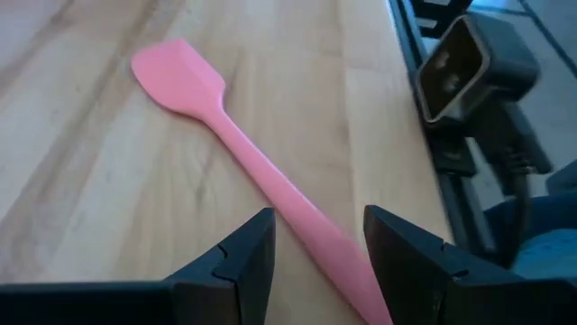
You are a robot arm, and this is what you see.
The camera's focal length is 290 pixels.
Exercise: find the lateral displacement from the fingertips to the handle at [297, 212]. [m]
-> 0.007 m left
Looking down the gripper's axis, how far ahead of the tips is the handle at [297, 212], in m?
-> 0.018 m
